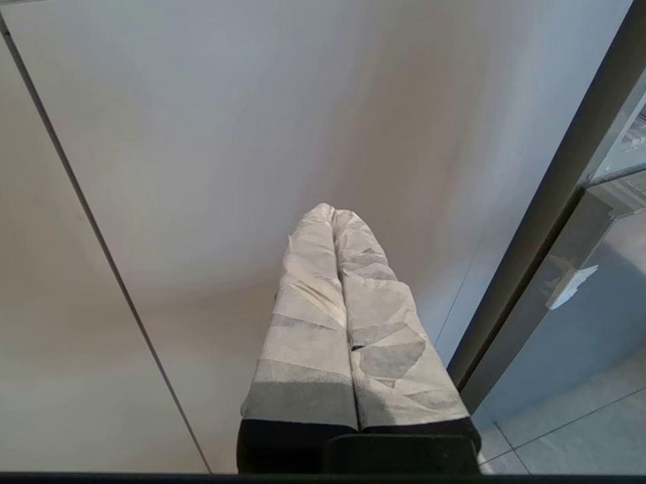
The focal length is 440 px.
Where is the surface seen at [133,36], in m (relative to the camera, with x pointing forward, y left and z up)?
(0.274, 0.122, 0.133)

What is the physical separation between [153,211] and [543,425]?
1.222 metres

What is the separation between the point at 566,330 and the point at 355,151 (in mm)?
619

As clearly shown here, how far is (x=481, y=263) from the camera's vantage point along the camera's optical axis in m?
0.673

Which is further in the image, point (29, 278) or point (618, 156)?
point (618, 156)

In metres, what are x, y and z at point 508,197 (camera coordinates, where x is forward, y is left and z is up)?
(0.582, -0.238, 0.057)

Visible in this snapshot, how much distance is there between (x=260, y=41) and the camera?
31.1 cm

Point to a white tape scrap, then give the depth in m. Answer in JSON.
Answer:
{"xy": [570, 288], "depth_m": 0.656}

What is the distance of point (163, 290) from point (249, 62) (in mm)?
245

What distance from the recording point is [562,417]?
1210 millimetres

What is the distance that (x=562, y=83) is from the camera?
47.8 centimetres

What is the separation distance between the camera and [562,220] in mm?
637

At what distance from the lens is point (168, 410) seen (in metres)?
0.607

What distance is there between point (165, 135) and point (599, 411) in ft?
4.466

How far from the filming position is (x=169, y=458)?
2.374 ft

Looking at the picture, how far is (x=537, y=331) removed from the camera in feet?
2.455

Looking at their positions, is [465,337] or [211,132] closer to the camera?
[211,132]

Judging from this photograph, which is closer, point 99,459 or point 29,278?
point 29,278
